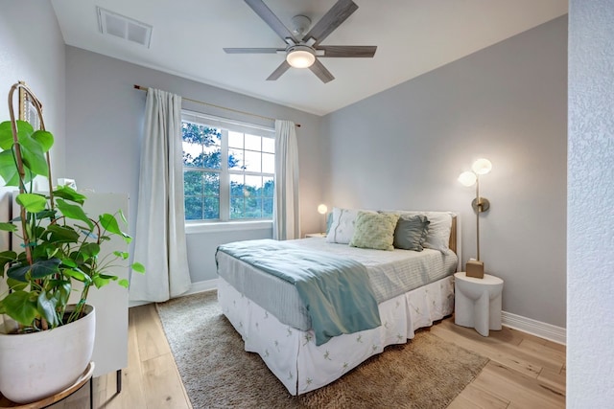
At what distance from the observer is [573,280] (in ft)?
1.79

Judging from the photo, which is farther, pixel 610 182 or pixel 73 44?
pixel 73 44

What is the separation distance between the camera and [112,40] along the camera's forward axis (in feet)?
7.83

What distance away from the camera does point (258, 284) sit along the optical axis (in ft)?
5.80

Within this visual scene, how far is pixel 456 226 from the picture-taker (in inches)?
104

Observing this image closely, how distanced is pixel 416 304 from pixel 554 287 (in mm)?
1153

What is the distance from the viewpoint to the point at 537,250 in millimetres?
2164

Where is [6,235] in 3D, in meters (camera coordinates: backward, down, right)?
(-1.09, 0.14, -1.33)

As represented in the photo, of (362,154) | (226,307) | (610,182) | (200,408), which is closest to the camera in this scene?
(610,182)

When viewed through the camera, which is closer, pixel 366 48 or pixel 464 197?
pixel 366 48

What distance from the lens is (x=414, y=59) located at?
2666mm

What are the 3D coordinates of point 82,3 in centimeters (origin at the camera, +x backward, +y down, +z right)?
(-195, -159, -178)

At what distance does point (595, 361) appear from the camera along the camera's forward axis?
51 cm

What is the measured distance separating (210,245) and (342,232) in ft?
5.76

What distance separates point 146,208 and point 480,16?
3.66 m

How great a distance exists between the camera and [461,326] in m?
2.28

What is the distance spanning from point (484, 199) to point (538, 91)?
1.02 metres

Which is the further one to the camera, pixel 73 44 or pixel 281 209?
pixel 281 209

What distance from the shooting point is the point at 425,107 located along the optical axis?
2955 mm

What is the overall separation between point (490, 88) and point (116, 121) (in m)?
3.89

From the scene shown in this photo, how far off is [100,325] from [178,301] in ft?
4.75

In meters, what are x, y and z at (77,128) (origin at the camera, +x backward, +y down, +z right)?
(-2.49, -0.76, -2.32)

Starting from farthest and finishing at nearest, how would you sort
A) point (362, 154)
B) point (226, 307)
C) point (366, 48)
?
point (362, 154), point (226, 307), point (366, 48)
